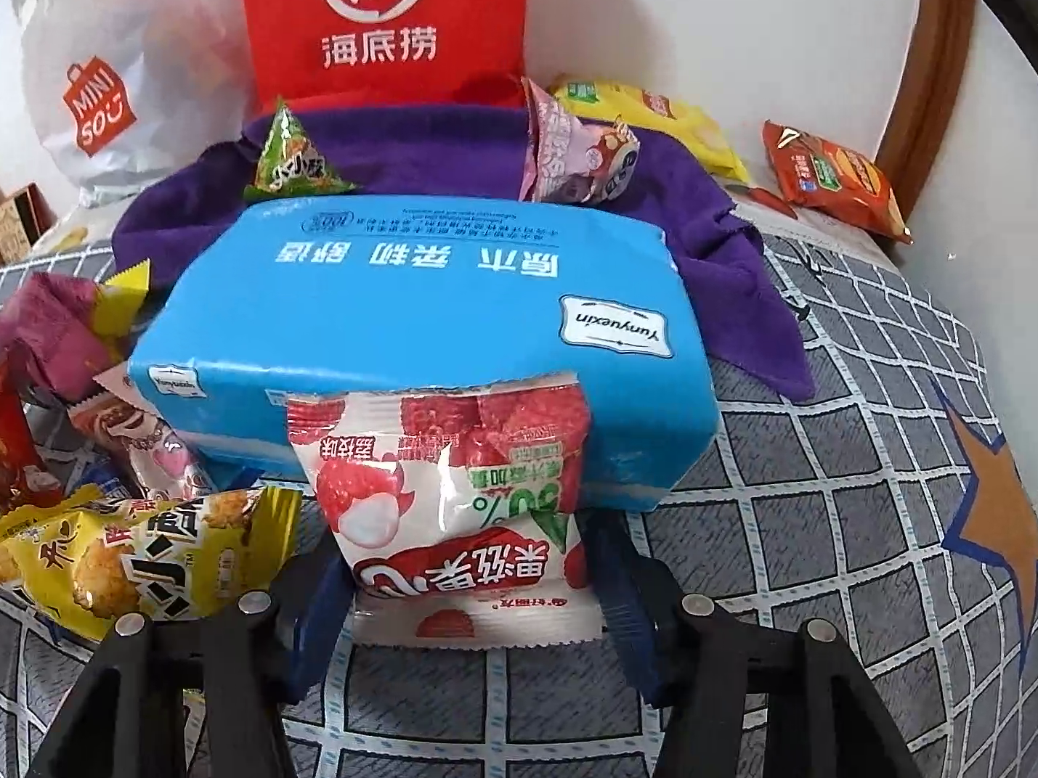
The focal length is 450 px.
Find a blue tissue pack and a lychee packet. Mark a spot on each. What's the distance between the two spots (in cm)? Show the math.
Blue tissue pack: at (320, 295), depth ≈ 10.5 cm
Lychee packet: at (445, 496), depth ≈ 8.6 cm
Gap across the image ≈ 5.6 cm
Depth gap = 10.5 − 8.6 = 1.9 cm
Total distance = √(gap across the image² + depth gap²) = √(5.6² + 1.9²) = 5.9 cm
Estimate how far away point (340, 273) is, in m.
0.109
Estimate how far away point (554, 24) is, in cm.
30.6
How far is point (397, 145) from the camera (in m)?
0.301
